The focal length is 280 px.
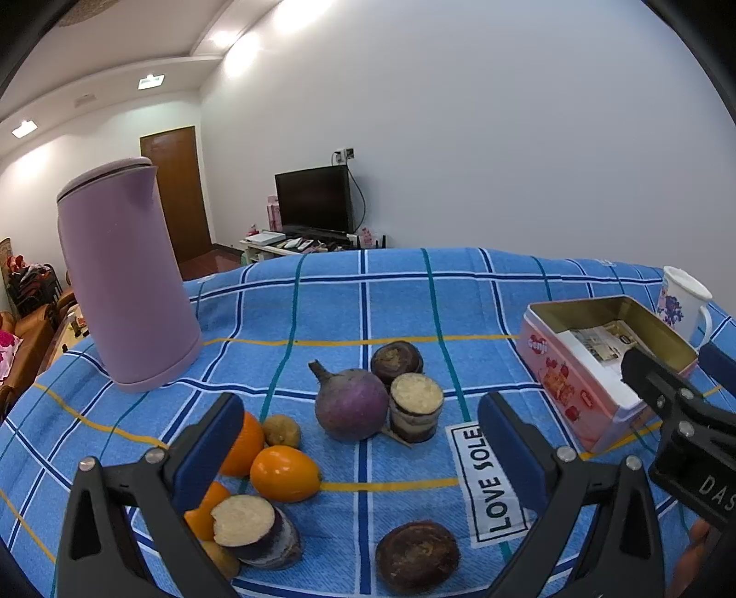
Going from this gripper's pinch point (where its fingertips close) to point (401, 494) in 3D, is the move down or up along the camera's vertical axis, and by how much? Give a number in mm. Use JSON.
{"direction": "down", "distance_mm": 73}

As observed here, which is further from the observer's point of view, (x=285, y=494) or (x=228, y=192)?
(x=228, y=192)

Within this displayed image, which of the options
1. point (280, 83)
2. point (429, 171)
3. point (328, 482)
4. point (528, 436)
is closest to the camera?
point (528, 436)

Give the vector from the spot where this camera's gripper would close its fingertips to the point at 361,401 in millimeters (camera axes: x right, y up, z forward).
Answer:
(1, -18, 37)

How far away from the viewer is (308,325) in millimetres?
304

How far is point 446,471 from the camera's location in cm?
15.3

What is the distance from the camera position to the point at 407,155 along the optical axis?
53.55 inches

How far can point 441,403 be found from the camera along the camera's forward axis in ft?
0.570

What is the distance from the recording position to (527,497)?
0.060 m

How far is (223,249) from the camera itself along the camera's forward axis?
3769mm

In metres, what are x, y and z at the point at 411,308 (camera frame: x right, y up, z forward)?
(0.057, 0.007, 0.306)

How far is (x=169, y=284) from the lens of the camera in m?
0.244

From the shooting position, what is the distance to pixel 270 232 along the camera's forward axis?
223.5 centimetres

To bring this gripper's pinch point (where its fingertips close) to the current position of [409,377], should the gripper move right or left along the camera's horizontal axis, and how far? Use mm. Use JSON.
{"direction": "right", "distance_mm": 35}

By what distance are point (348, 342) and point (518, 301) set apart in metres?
0.207

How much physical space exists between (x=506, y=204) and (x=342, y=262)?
114.9cm

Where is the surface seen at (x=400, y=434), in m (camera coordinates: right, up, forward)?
(0.028, -0.082, 0.180)

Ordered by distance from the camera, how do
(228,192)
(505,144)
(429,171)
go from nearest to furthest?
(505,144), (429,171), (228,192)

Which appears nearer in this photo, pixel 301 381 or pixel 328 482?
pixel 328 482

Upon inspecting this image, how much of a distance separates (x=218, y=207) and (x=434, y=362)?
4081mm

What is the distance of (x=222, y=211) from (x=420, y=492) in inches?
158.41

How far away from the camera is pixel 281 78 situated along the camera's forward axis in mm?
1681

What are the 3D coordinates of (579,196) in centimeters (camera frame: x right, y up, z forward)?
(93.9, 50.6, 84.7)

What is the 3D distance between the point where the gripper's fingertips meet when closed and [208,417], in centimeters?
7.1

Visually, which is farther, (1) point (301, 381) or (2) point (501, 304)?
(2) point (501, 304)

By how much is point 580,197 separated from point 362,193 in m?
1.275

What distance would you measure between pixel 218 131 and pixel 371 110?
8.485 feet
